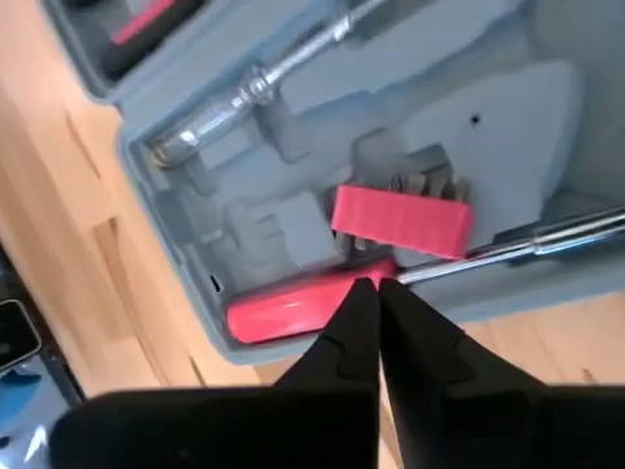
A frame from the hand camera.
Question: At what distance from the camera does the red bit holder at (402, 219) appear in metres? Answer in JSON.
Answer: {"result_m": 0.148}

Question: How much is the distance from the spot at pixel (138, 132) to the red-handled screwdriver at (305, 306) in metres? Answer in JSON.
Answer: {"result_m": 0.115}

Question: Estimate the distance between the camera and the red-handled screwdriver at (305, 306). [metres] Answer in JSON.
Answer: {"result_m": 0.190}

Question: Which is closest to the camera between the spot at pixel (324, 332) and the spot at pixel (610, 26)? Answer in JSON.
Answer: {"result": "spot at pixel (324, 332)"}

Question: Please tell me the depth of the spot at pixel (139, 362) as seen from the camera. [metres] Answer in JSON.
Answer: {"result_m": 0.295}

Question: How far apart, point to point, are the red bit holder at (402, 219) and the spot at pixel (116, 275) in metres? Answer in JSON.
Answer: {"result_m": 0.206}

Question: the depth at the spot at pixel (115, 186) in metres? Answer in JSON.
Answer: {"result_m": 0.252}

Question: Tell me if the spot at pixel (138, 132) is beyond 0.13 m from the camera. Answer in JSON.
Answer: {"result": true}

